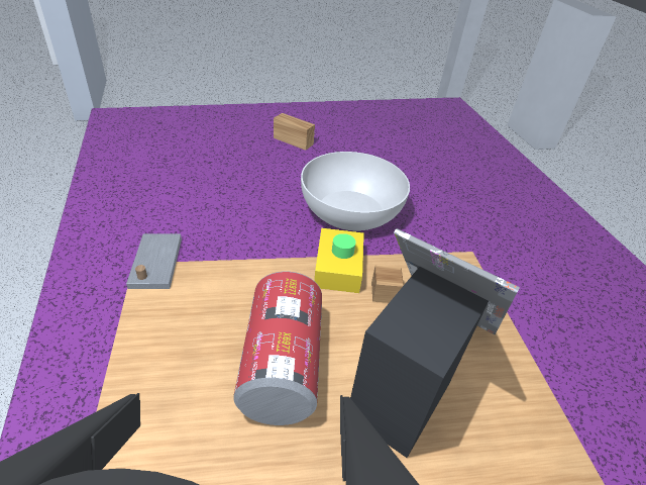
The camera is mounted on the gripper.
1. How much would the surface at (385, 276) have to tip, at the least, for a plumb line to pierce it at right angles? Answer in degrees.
0
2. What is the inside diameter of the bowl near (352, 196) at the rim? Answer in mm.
136
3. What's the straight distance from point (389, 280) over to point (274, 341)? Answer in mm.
163
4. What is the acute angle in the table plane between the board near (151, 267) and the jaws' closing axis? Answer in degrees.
84
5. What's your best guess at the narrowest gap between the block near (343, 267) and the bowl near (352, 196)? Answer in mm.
10
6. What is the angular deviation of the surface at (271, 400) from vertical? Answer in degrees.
0
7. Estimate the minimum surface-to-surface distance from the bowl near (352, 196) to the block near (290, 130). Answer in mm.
99
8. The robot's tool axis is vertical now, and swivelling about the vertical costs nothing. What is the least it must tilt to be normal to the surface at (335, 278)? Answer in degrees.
89
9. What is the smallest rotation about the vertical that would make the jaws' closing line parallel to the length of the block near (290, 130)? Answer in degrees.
30
